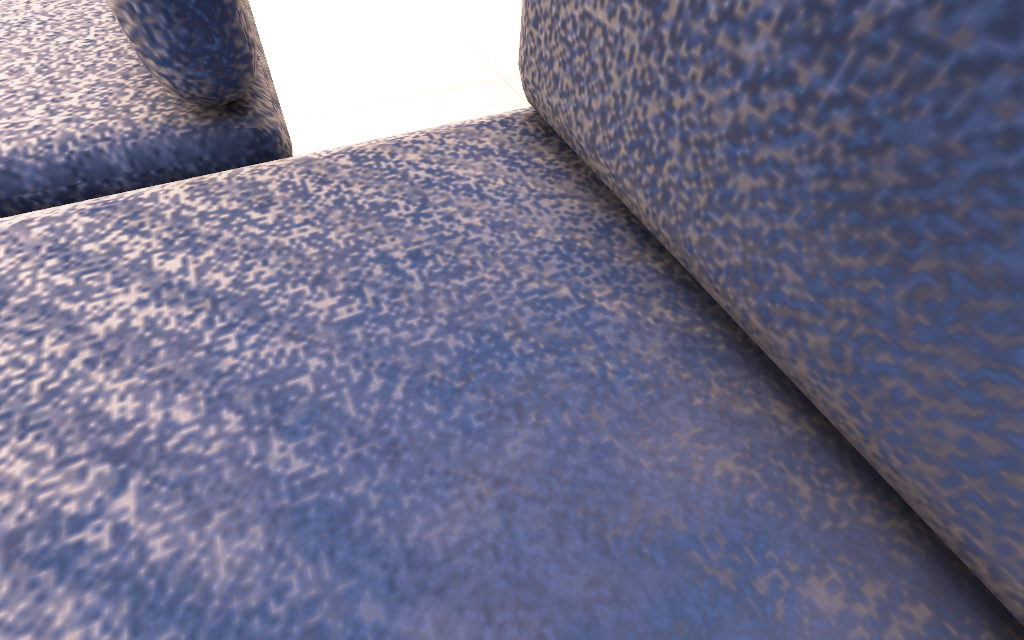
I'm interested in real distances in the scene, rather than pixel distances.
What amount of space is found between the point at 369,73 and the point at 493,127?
1.083 metres

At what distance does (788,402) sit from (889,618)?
7.0 centimetres

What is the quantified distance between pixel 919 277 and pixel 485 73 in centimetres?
127.0

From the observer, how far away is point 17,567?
13.2 centimetres

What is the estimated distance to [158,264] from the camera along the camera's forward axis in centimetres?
20.2

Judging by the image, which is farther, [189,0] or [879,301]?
[189,0]

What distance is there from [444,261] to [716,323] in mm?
123

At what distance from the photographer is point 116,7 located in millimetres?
220

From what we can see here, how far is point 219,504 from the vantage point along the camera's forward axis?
0.145 meters

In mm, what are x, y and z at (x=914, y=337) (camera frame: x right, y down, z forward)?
(105, 5, 121)

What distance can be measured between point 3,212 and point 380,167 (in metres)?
0.200

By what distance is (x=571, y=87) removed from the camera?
0.727 feet

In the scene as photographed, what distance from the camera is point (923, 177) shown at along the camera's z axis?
0.108 metres

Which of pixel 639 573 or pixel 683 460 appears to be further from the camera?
pixel 683 460

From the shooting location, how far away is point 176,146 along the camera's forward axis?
26.5 cm

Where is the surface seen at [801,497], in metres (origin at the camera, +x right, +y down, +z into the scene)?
(0.098, 0.060, 0.156)

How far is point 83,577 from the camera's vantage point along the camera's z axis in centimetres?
13.1

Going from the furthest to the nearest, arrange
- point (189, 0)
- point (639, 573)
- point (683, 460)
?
1. point (189, 0)
2. point (683, 460)
3. point (639, 573)

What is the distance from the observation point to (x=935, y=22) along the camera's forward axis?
3.83 inches

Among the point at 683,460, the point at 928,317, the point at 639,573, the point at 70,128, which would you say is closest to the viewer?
the point at 928,317

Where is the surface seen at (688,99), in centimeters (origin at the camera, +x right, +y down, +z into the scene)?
(6.1, -7.7, 16.2)

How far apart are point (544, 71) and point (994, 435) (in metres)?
0.224

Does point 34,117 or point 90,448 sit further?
point 34,117
